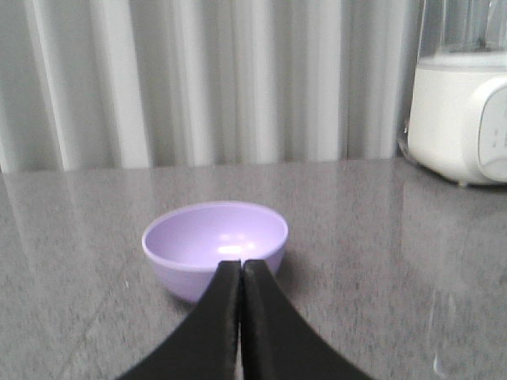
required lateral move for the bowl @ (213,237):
Left
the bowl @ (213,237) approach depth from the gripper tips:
282 mm
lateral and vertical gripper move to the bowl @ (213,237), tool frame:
Left: 27 mm, then down: 133 mm
